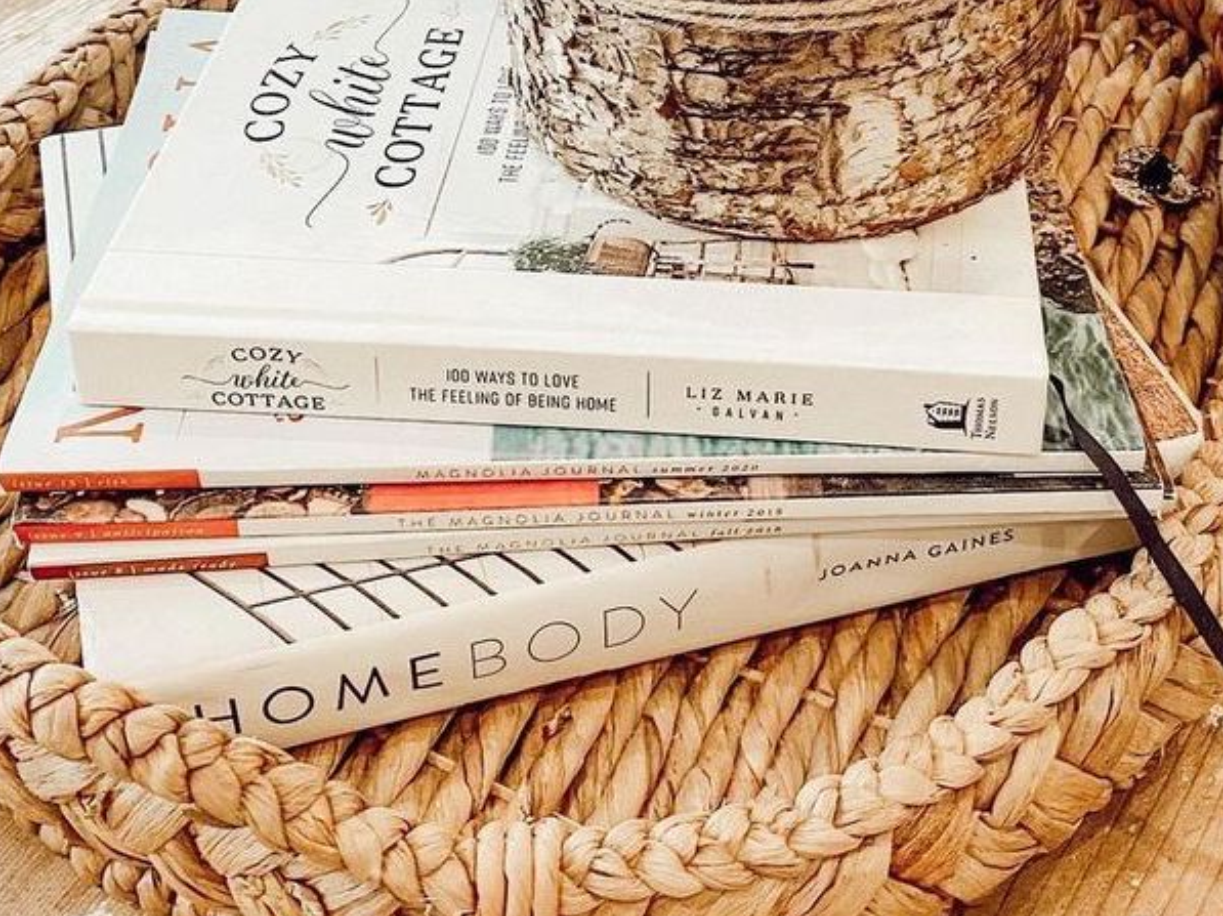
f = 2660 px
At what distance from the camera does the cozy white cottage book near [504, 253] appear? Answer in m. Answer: about 0.658 metres
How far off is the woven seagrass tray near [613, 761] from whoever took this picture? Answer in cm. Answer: about 62.7 centimetres
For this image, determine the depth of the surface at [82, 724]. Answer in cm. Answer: about 58.4 centimetres
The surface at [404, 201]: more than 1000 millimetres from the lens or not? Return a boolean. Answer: false
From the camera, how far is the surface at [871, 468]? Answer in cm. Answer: about 62.6 centimetres
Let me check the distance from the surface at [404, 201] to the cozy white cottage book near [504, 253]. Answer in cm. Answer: about 3.4 centimetres
